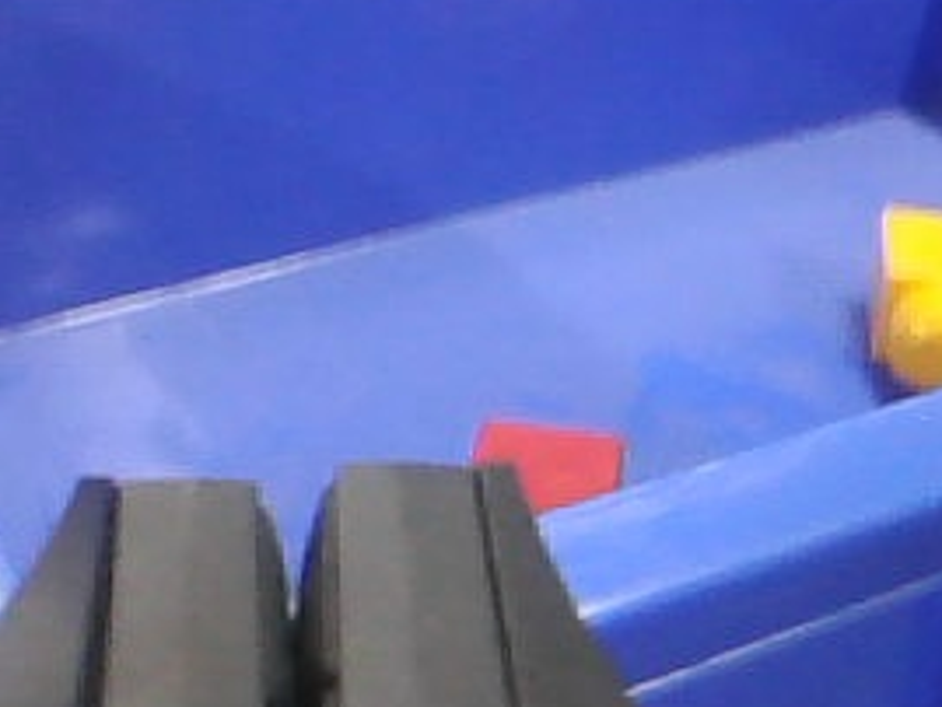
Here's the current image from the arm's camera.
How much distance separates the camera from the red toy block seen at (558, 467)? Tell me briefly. Somewhere near 41.2 centimeters.
